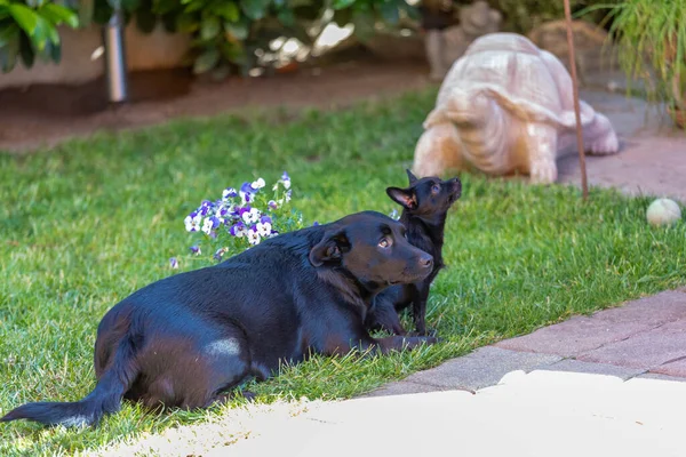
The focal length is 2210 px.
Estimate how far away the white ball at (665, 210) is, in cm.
1239.8
